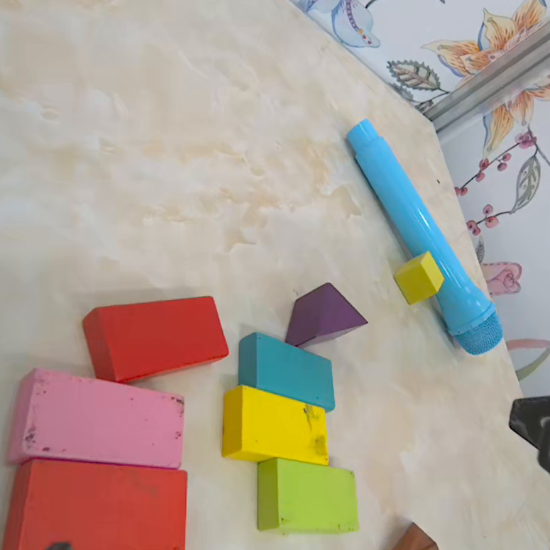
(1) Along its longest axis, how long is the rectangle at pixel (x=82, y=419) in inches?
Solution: 2.4 inches
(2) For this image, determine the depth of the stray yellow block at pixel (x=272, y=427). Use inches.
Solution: 9.2 inches
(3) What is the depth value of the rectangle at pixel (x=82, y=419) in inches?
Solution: 6.8 inches
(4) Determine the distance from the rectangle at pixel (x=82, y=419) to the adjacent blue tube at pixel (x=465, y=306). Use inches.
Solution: 13.8 inches
